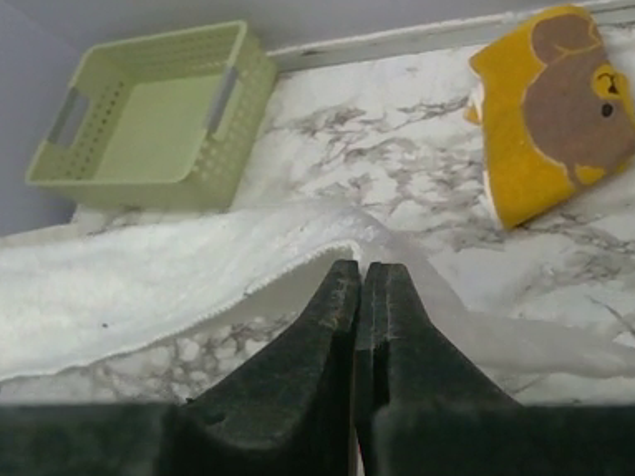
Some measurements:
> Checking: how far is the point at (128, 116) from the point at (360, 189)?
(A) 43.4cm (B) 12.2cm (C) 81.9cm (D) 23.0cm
A
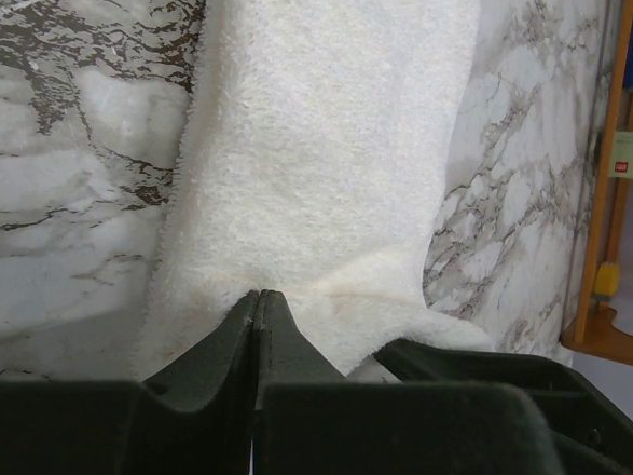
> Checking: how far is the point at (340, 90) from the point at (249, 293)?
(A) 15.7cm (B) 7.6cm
B
